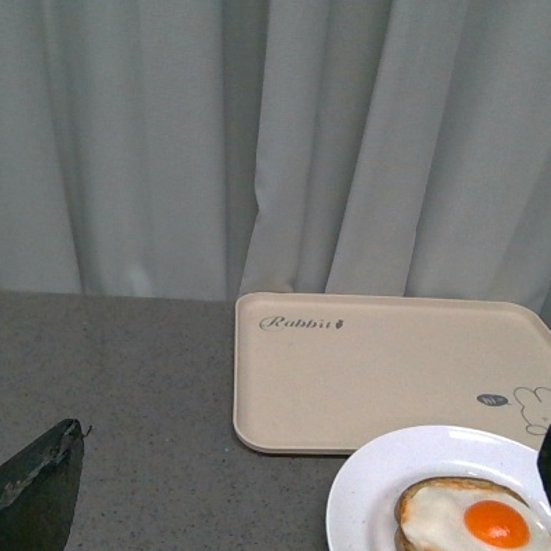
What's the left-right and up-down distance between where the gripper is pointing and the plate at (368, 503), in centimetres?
right by 7.5 cm, down by 24.6 cm
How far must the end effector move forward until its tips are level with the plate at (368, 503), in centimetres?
21.6 cm
